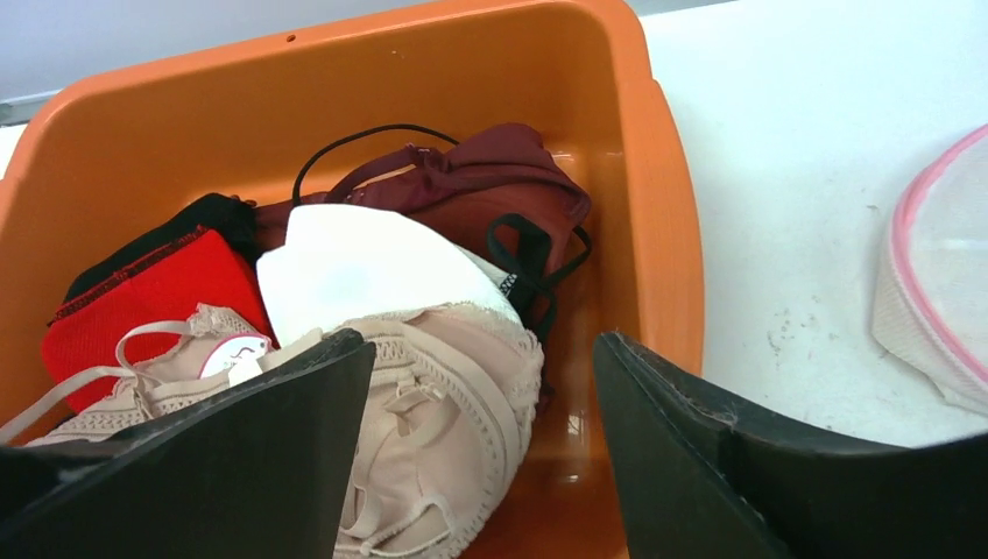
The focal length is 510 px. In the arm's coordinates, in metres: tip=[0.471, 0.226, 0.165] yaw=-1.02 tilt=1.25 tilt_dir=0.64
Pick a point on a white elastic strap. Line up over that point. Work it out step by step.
White elastic strap: pixel (80, 379)
Spot straight below the gripper: (521, 378)
Offset right in the picture ≈ -0.245 m
Offset up in the picture ≈ 0.011 m
Picture right, in the arm's axes = (cos(yaw), sin(yaw)) = (cos(-1.02), sin(-1.02)) = (0.523, -0.852)
Picture up, in the arm's axes = (-sin(yaw), cos(yaw)) = (0.852, 0.523)
Move = offset right * picture right + offset up * picture up = -0.245 * (0.523, -0.852) + 0.011 * (0.852, 0.523) = (-0.119, 0.214) m
Goal = tip + move = (0.471, 0.226) + (-0.119, 0.214) = (0.352, 0.440) m
Length of the move = sqrt((-0.119)^2 + 0.214^2) = 0.245 m
Lined up before the move (within 0.02 m)? 0.245 >= 0.02, so no
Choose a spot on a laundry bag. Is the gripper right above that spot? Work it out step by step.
Laundry bag: pixel (931, 291)
Spot straight below the gripper: (521, 378)
Offset right in the picture ≈ 0.185 m
Offset up in the picture ≈ 0.041 m
Picture right, in the arm's axes = (cos(yaw), sin(yaw)) = (cos(-1.02), sin(-1.02)) = (0.523, -0.852)
Picture up, in the arm's axes = (-sin(yaw), cos(yaw)) = (0.852, 0.523)
Move = offset right * picture right + offset up * picture up = 0.185 * (0.523, -0.852) + 0.041 * (0.852, 0.523) = (0.132, -0.136) m
Goal = tip + move = (0.471, 0.226) + (0.132, -0.136) = (0.603, 0.090) m
Length of the move = sqrt(0.132^2 + (-0.136)^2) = 0.190 m
Lined up (within 0.02 m)? 0.190 >= 0.02, so no
